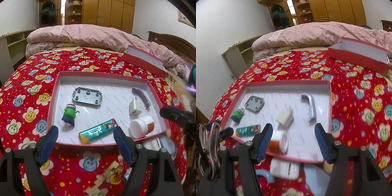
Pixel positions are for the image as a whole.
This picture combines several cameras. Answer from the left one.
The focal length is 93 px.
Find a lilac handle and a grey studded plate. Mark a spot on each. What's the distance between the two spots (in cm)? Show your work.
Lilac handle: at (142, 96), depth: about 23.3 cm
Grey studded plate: at (87, 98), depth: about 21.6 cm
Difference across the image: about 15.9 cm
Depth difference = 23.3 - 21.6 = 1.7 cm
Straight-line distance = sqrt(difference across the image^2 + depth difference^2) = sqrt(15.9^2 + 1.7^2) = 16.0 cm
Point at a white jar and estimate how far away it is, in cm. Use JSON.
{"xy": [142, 127], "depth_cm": 14.6}
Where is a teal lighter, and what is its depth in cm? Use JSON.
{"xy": [99, 131], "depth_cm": 16.5}
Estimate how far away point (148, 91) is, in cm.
25.4
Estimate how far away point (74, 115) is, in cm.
17.9
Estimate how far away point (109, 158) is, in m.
0.15
